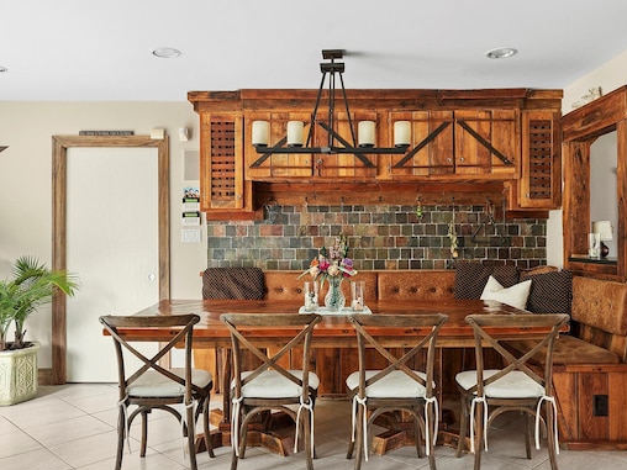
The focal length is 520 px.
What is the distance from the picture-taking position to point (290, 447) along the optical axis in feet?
9.94

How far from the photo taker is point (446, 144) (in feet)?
14.0

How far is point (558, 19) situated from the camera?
111 inches

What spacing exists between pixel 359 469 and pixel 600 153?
334 cm

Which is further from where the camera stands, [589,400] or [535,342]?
[535,342]

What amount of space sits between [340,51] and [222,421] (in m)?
2.43

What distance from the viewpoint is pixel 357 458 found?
8.38 ft

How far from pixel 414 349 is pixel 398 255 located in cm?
223

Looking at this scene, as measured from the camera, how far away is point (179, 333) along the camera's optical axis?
2.66 metres

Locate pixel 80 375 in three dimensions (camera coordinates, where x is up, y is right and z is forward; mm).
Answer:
(-1237, -2041, 4689)

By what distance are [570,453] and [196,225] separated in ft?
10.9

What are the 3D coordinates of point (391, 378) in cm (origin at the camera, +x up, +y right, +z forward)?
(-76, 42, 277)

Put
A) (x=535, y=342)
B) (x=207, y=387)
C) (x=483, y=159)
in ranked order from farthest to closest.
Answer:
(x=483, y=159)
(x=535, y=342)
(x=207, y=387)

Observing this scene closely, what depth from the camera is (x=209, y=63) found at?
12.0 feet

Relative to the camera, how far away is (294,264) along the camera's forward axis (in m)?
4.73

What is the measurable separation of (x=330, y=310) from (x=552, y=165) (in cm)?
238

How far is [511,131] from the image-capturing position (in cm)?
425

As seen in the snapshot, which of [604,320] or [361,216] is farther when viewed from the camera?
[361,216]

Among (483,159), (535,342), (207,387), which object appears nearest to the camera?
(207,387)

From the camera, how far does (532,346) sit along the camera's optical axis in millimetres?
3611

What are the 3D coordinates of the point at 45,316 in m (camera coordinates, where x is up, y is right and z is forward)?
(-0.72, -2.35, 4.70)

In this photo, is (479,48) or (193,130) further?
(193,130)

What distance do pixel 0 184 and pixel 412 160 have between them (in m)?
3.61
